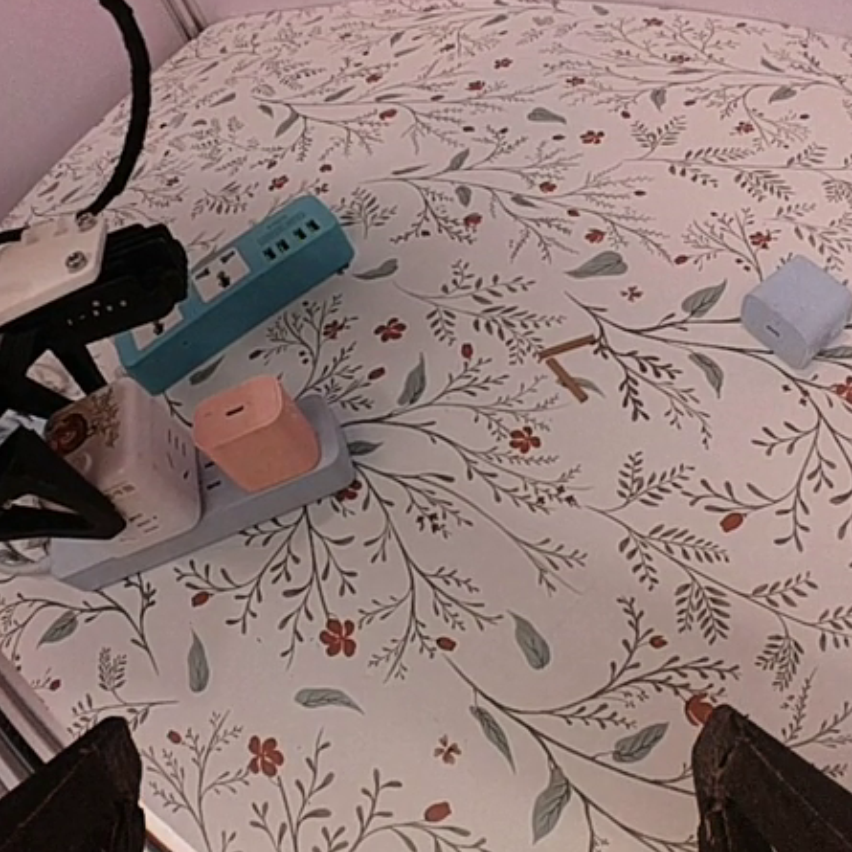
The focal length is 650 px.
to avoid bumping into the pink charger at pixel [249, 427], should the gripper go left or right?
Answer:
right
is the teal power strip at pixel [297, 249] left of my fingertips? (yes/no)
Answer:
yes
Looking at this image, if the gripper moves 10 in forward, will the fingertips travel beyond the pink charger at pixel [249, 427]? (yes/no)
Answer:
yes
Relative to the pink charger at pixel [249, 427], is the teal power strip at pixel [297, 249] up or down in the image?
Answer:
up
